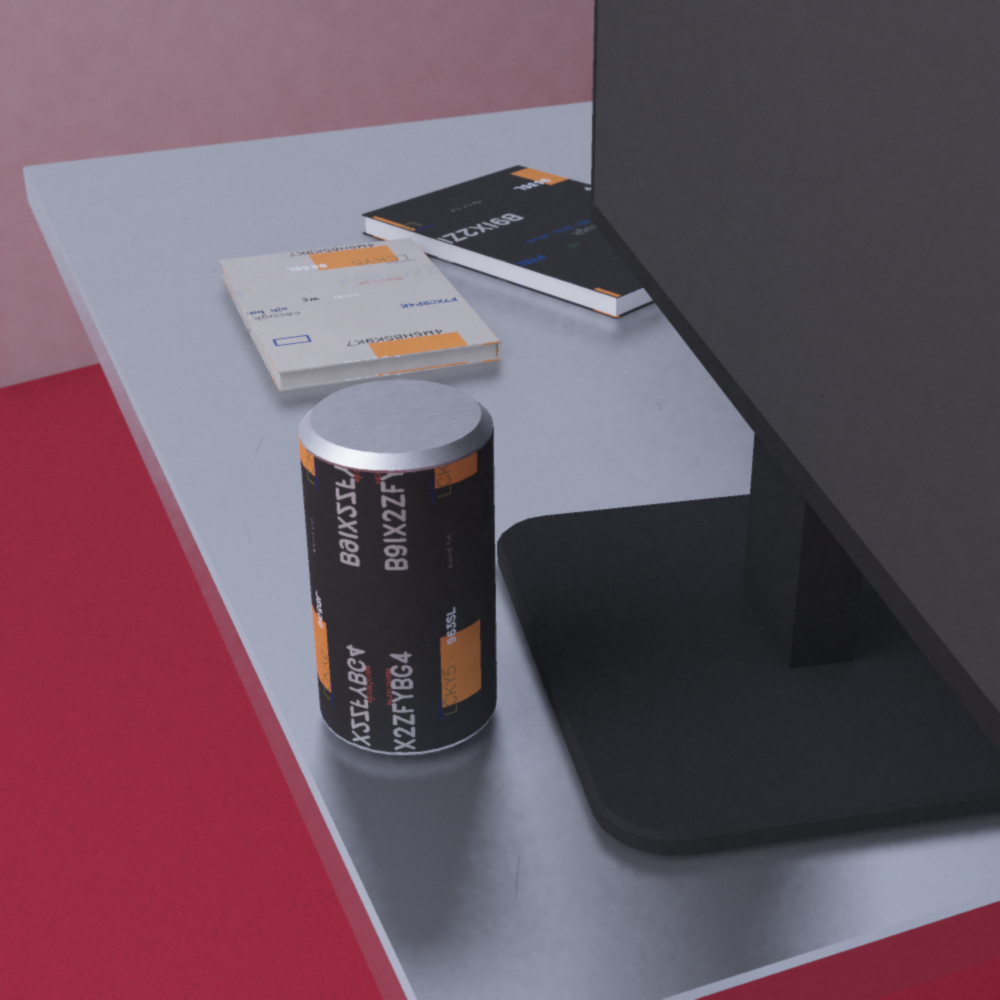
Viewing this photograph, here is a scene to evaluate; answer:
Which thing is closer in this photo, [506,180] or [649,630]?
[649,630]

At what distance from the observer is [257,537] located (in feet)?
2.316

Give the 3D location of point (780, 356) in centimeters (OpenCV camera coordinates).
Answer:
(9.6, -4.9, 54.2)

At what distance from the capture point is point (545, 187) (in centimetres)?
110.8

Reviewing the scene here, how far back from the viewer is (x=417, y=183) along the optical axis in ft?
3.824

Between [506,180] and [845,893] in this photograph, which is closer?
[845,893]

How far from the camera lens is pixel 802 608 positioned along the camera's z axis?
582 millimetres

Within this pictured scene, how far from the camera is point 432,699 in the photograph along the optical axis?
1.808 feet

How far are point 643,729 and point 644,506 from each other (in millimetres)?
165

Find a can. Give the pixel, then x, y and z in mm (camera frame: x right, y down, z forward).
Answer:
(402, 564), at (-32, 21, 523)

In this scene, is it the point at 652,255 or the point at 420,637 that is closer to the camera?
the point at 420,637

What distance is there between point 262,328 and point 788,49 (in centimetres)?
45.0

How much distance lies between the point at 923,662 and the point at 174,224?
0.673 metres

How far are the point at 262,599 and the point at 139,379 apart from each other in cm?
24.6

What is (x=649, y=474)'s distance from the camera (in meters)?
0.756

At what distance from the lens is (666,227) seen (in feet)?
2.169

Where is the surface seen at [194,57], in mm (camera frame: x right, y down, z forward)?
(-562, -814, 2903)

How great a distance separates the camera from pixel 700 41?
0.593m
